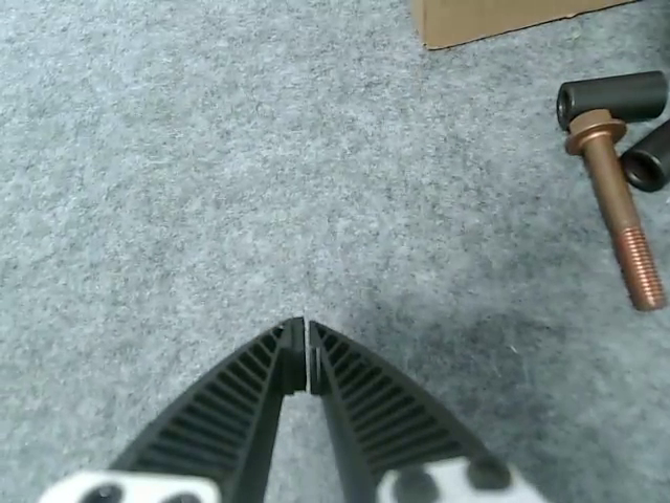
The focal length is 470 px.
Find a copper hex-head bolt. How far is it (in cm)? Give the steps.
Pixel: (597, 131)
Opposite edges: (590, 111), (634, 306)
Size in pixels = sqrt((634 - 590)**2 + (306 - 111)**2) = 200 px
Actual size ~ 7.3 cm
Distance = focal length * actual size / size in pixels = 470 * 7.3 / 200 = 17.2 cm
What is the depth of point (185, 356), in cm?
17.9
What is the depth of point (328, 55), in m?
0.24
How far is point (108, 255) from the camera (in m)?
0.20
